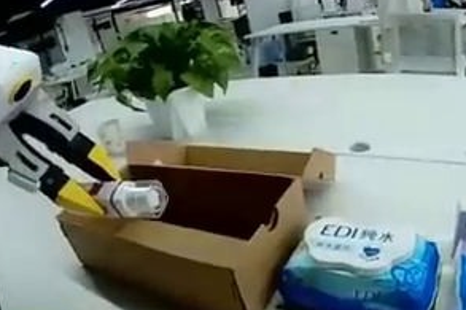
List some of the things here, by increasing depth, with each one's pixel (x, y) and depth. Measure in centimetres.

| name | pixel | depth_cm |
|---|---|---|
| green potted plant | [167, 70] | 73.8 |
| white office chair | [427, 43] | 165.0 |

